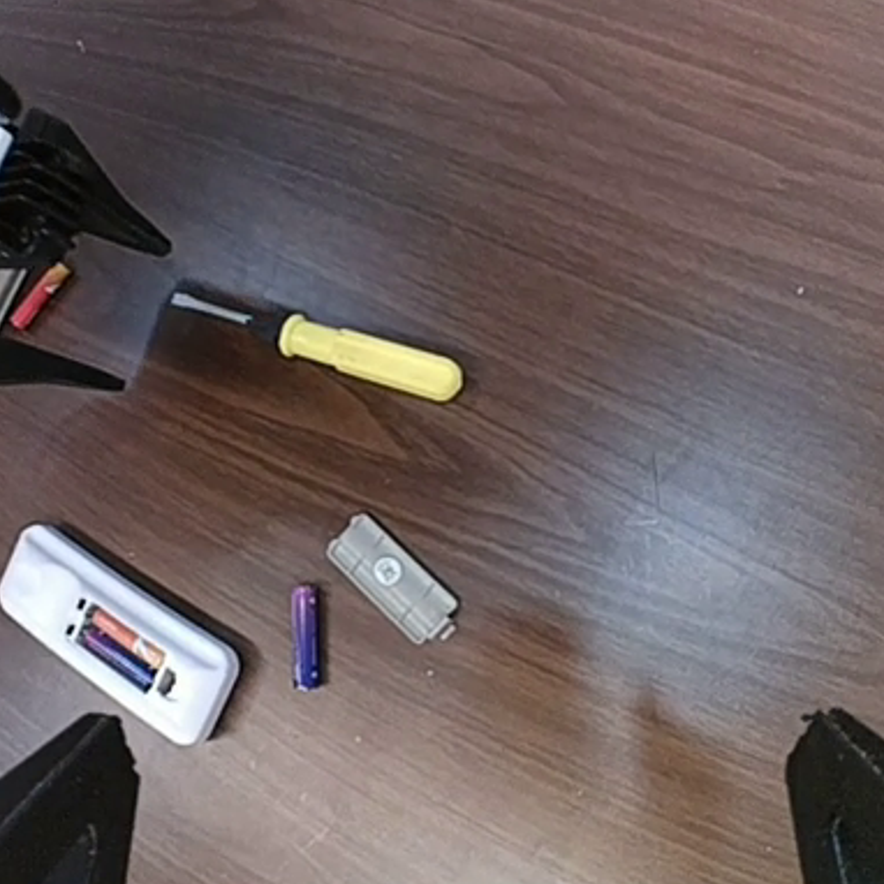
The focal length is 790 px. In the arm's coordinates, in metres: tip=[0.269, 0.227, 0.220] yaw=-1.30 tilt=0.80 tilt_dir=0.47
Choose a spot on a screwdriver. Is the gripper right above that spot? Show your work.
Screwdriver: pixel (417, 371)
Going straight down, the gripper lands at: (576, 685)
Gap right in the picture ≈ -0.058 m
Gap up in the picture ≈ 0.128 m
Picture right, in the arm's axes = (cos(yaw), sin(yaw)) = (cos(-1.30), sin(-1.30)) = (0.267, -0.964)
Picture up, in the arm's axes = (-sin(yaw), cos(yaw)) = (0.964, 0.267)
Move = gap right × picture right + gap up × picture up = -0.058 × (0.267, -0.964) + 0.128 × (0.964, 0.267) = (0.108, 0.090) m
New position = tip + move = (0.269, 0.227) + (0.108, 0.090) = (0.377, 0.317) m
Length of the move = √(0.108² + 0.090²) = 0.141 m
Lined up (within 0.02 m)? 0.141 ≥ 0.02, so no
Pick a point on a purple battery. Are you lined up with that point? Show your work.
Purple battery: pixel (304, 600)
Going straight down, the gripper lands at: (576, 685)
Gap right in the picture ≈ -0.109 m
Gap up in the picture ≈ 0.035 m
Picture right, in the arm's axes = (cos(yaw), sin(yaw)) = (cos(-1.30), sin(-1.30)) = (0.267, -0.964)
Picture up, in the arm's axes = (-sin(yaw), cos(yaw)) = (0.964, 0.267)
Move = gap right × picture right + gap up × picture up = -0.109 × (0.267, -0.964) + 0.035 × (0.964, 0.267) = (0.005, 0.114) m
New position = tip + move = (0.269, 0.227) + (0.005, 0.114) = (0.274, 0.341) m
Length of the move = √(0.005² + 0.114²) = 0.114 m
Lined up (within 0.02 m)? 0.114 ≥ 0.02, so no
